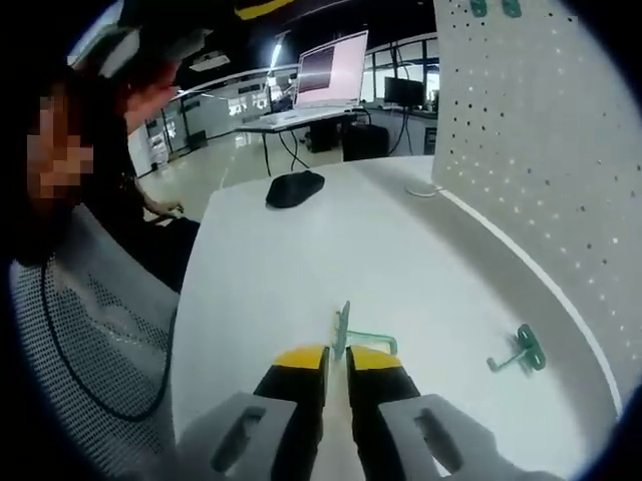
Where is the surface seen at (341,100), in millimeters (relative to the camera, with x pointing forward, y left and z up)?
(488, -21, 404)

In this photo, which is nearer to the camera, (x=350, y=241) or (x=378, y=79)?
(x=350, y=241)

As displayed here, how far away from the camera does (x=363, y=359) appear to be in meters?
0.095

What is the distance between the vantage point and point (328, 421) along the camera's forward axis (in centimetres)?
9.7

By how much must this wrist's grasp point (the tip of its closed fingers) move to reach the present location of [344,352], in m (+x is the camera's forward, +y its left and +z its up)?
(0.008, 0.004, -0.019)

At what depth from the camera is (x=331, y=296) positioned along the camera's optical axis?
0.175m

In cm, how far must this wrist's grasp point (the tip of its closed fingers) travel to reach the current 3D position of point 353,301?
4.4

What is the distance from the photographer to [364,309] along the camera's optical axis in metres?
0.163

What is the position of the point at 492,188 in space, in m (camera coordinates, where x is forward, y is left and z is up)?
(0.209, -0.202, 0.074)

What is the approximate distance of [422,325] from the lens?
146 mm

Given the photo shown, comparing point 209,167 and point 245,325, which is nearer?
point 245,325

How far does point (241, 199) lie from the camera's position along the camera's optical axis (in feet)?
1.102

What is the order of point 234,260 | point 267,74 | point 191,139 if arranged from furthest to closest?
1. point 191,139
2. point 267,74
3. point 234,260

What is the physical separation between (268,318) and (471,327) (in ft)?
0.548

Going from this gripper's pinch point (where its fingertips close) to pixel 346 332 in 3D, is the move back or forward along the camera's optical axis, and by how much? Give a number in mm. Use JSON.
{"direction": "forward", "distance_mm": 20}

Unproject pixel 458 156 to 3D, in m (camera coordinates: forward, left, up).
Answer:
(0.248, -0.180, 0.129)

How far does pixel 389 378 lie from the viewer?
7.7 cm

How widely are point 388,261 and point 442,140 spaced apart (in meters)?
0.220

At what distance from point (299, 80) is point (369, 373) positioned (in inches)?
33.30

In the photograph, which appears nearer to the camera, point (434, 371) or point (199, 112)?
point (434, 371)

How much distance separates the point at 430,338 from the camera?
0.136 m

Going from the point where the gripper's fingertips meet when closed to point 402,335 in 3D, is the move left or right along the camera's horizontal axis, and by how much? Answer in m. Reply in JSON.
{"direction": "right", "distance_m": 0.040}

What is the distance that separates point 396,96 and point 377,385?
2.899 m

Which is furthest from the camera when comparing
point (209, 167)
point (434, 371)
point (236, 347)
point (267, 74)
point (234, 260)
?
point (267, 74)

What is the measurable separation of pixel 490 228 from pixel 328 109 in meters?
0.472

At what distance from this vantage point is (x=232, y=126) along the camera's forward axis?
4448 mm

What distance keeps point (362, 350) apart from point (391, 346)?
0.144 ft
